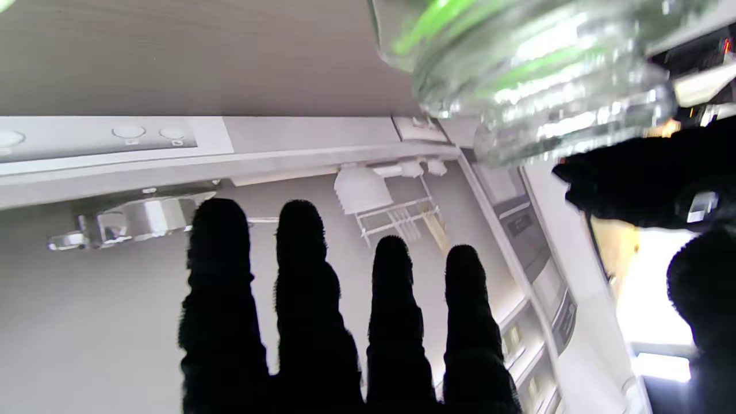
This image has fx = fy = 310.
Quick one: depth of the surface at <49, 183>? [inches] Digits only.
11.9
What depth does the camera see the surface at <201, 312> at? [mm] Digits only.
90
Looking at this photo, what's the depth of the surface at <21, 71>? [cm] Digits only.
24.8
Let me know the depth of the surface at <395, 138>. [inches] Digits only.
24.9
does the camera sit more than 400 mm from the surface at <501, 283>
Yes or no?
Yes
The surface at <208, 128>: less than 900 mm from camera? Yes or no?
Yes
